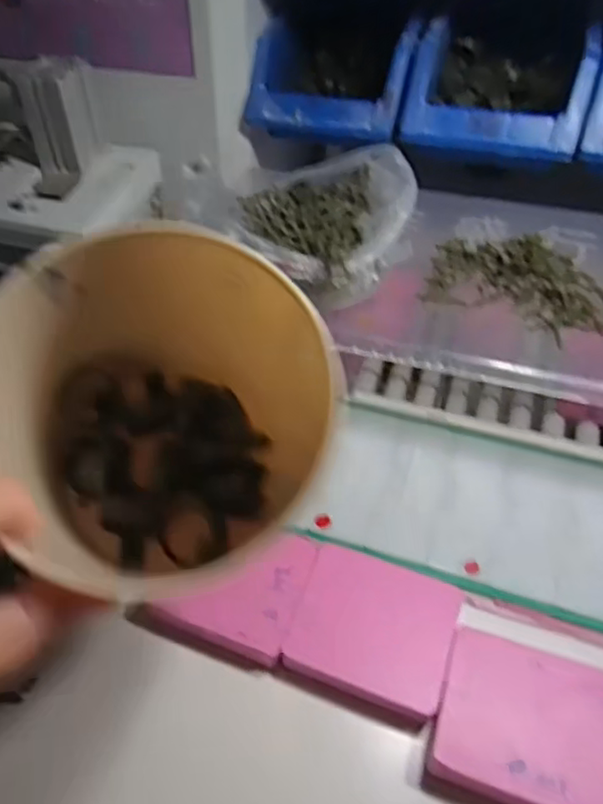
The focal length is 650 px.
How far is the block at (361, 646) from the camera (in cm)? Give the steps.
Edges: (294, 610), (446, 670)
Physical span ≈ 9.6 cm
Apparent span = √((446 - 294)² + (670 - 610)²) = 163 px
Distance from the camera = focal length × physical span / apparent span = 650 × 9.6 / 163 = 38.3 cm
